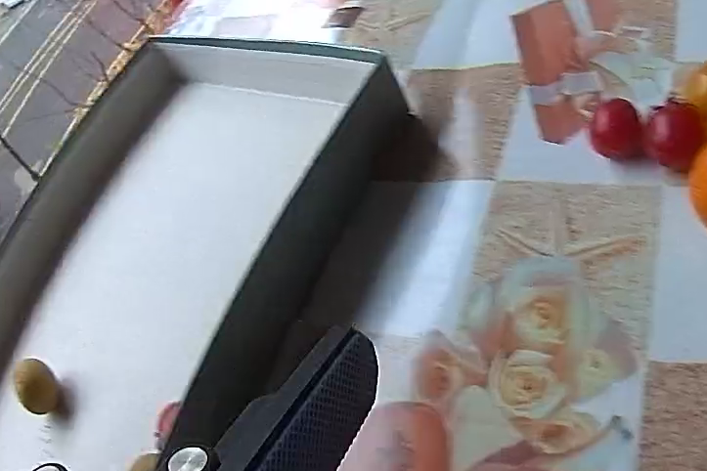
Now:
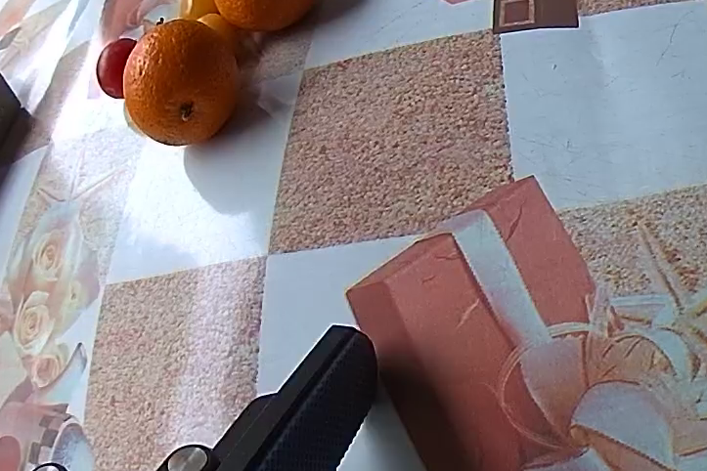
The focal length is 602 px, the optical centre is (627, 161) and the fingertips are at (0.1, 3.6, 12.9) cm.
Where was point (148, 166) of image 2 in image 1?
[674, 244]
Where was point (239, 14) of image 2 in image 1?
out of view
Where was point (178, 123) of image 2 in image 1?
out of view
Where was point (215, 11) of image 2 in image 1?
out of view
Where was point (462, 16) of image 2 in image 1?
out of view
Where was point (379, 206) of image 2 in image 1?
out of view
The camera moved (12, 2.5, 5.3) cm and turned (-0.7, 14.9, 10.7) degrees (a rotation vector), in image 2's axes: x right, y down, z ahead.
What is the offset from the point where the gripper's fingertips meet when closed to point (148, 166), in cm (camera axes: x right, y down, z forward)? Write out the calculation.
Same point in image 1: (674, 244)
Lens distortion: too large to triangulate
Depth ≈ 14.4 cm
Right of the camera ≈ -15.0 cm
Down from the camera ≈ 0.2 cm
Offset = (right, down, depth) - fingertips = (-15.0, 0.2, 14.4) - (0.1, 3.6, 12.9) = (-15.1, -3.4, 1.5) cm
Between the fingers? no
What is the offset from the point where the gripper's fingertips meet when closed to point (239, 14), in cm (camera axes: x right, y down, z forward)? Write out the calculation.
Same point in image 1: out of view, so can't triangulate
Depth ≈ 15.9 cm
Right of the camera ≈ -12.4 cm
Down from the camera ≈ -4.7 cm
Offset = (right, down, depth) - fingertips = (-12.4, -4.7, 15.9) - (0.1, 3.6, 12.9) = (-12.5, -8.3, 3.0) cm
Between the fingers? no
